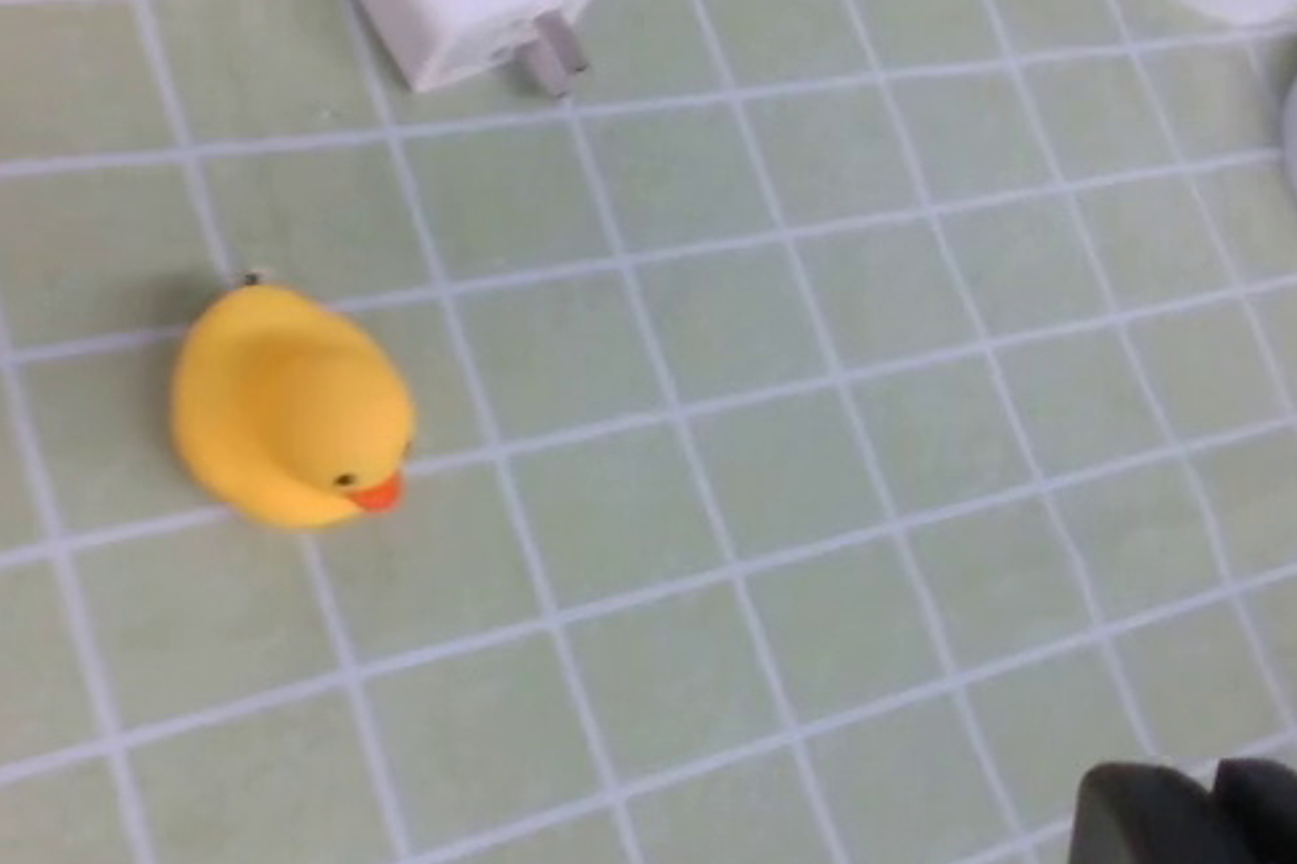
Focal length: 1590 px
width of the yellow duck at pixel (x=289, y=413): 5.0 centimeters
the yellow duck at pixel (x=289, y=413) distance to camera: 30.0 centimeters
